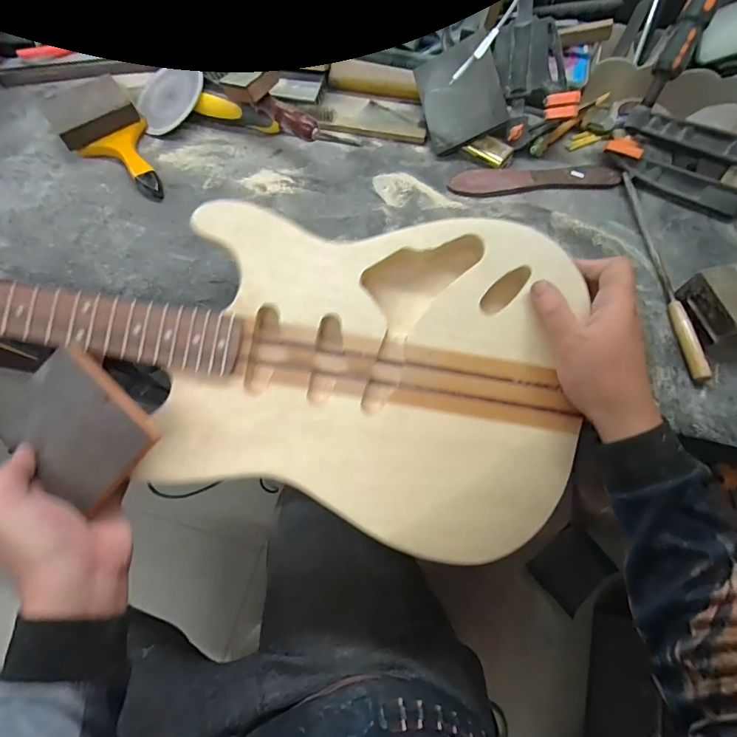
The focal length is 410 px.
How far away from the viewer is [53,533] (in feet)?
0.99

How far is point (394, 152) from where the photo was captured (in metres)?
0.56

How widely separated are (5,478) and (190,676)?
33.3cm

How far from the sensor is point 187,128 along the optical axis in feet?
1.91

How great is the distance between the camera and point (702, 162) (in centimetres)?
51.8

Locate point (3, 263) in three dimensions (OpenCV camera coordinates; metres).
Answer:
(-0.431, -0.124, 0.485)

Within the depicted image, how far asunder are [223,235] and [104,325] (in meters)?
0.14

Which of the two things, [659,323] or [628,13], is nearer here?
[659,323]

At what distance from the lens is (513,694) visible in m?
1.08

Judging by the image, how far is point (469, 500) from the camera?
377 millimetres

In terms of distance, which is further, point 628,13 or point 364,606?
point 628,13

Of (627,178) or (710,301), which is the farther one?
(627,178)

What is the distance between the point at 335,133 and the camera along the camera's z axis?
57.4 cm

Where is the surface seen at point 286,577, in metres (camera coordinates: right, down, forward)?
(-0.108, 0.274, 0.538)

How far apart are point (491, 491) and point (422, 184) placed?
395 millimetres

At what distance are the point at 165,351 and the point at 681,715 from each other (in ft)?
1.72

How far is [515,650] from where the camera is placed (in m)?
1.12

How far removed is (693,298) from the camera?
43.9 centimetres

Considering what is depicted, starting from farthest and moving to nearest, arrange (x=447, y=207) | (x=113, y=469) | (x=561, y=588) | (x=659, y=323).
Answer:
1. (x=561, y=588)
2. (x=447, y=207)
3. (x=659, y=323)
4. (x=113, y=469)

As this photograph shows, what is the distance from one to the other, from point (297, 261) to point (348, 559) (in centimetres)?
35.4

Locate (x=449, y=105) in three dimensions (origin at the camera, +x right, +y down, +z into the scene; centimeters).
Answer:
(10.6, -34.4, 53.7)

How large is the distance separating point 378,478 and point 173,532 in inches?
41.47

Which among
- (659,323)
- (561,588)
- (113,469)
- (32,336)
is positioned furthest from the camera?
(561,588)
